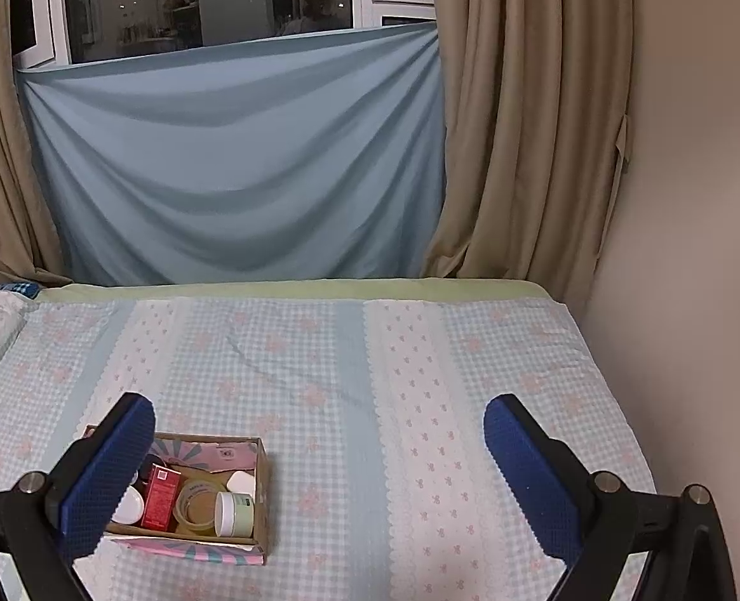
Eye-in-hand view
Q: Based on this photo, what's the distance between the point at (243, 600) and the point at (29, 264)? (Unit: inches)
A: about 41.2 inches
Q: For my depth test, please say which of the point at (138, 497) and the point at (470, 346) is the farther object.
A: the point at (470, 346)
Q: What's the depth to the point at (243, 600)? (Unit: inches)
A: about 15.1 inches
Q: Tell me how far into the scene the point at (343, 59) sits, measured from the camera. (Unit: inches)
A: about 30.1 inches
Q: depth check: the point at (364, 525) beyond the point at (29, 264)? Answer yes or no.
A: no
Q: please estimate depth for the point at (312, 471)
(Unit: inches)
A: about 21.4 inches
